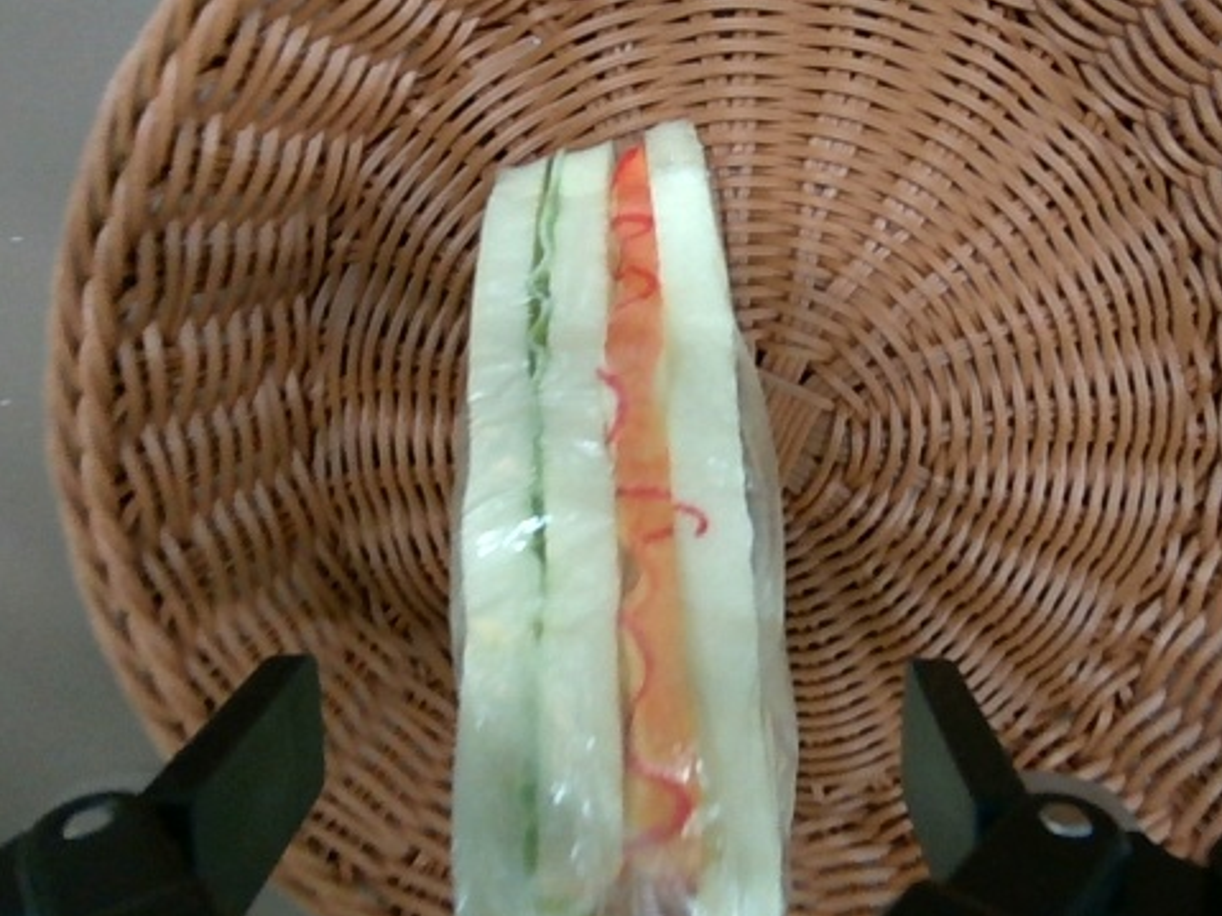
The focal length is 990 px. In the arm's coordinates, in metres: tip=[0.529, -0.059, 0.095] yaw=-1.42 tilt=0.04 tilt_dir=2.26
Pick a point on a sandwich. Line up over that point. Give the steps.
Sandwich: at (618, 575)
Where the gripper would land: (619, 674)
Offset right in the image ≈ 0.001 m
Offset up in the image ≈ 0.021 m
Image right, in the arm's axes = (cos(yaw), sin(yaw)) = (cos(-1.42), sin(-1.42)) = (0.150, -0.989)
Image up, in the arm's axes = (-sin(yaw), cos(yaw)) = (0.989, 0.150)
Move = offset right × image right + offset up × image up = 0.001 × (0.150, -0.989) + 0.021 × (0.989, 0.150) = (0.021, 0.002) m
Goal = tip + move = (0.529, -0.059) + (0.021, 0.002) = (0.550, -0.057) m
Length of the move = √(0.021² + 0.002²) = 0.021 m
Lined up before moving (within 0.02 m)? 0.021 ≥ 0.02, so no
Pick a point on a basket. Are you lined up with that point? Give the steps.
Basket: at (1095, 243)
Where the gripper would land: (619, 674)
Offset right in the image ≈ 0.102 m
Offset up in the image ≈ 0.064 m
Image right, in the arm's axes = (cos(yaw), sin(yaw)) = (cos(-1.42), sin(-1.42)) = (0.150, -0.989)
Image up, in the arm's axes = (-sin(yaw), cos(yaw)) = (0.989, 0.150)
Move = offset right × image right + offset up × image up = 0.102 × (0.150, -0.989) + 0.064 × (0.989, 0.150) = (0.079, -0.091) m
Goal = tip + move = (0.529, -0.059) + (0.079, -0.091) = (0.608, -0.150) m
Length of the move = √(0.079² + (-0.091)²) = 0.121 m
Lined up (within 0.02 m)? 0.121 ≥ 0.02, so no
